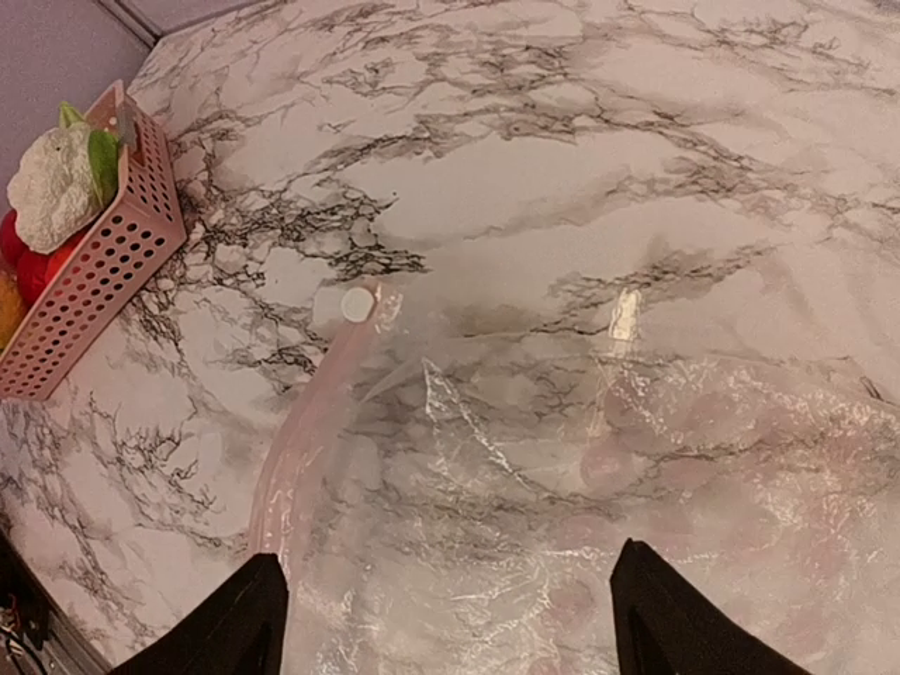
Prompt: How far left/right, up/down and in/out from the fingertips is the white cauliflower?
1) right: 0.301 meters, then up: 0.060 meters, then forward: 0.238 meters
2) right: 0.301 meters, then down: 0.060 meters, then forward: 0.238 meters
3) left: 0.301 meters, then up: 0.060 meters, then forward: 0.238 meters
4) left: 0.301 meters, then down: 0.060 meters, then forward: 0.238 meters
Response: 3

Prompt: How far left/right, up/down and in/out from the fingertips is the pink basket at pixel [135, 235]?
1) left: 0.240 meters, then up: 0.012 meters, then forward: 0.264 meters
2) right: 0.240 meters, then up: 0.012 meters, then forward: 0.264 meters
Response: 1

